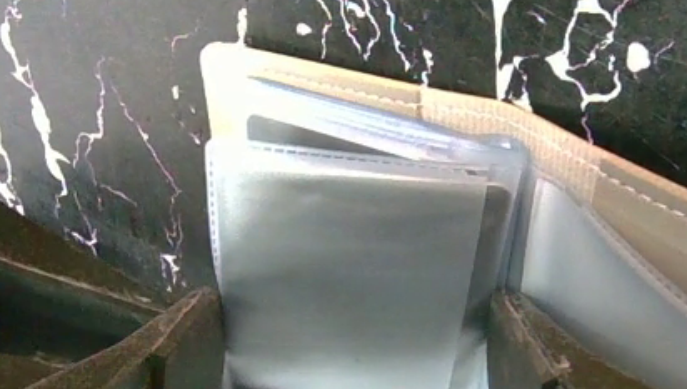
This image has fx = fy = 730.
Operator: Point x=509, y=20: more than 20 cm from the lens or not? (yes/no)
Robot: No
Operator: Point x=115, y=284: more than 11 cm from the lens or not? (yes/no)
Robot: Yes
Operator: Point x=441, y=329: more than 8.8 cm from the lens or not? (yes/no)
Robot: Yes
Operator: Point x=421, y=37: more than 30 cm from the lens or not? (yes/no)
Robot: No
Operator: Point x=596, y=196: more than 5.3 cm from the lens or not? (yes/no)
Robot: Yes
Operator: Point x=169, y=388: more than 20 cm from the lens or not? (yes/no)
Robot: No
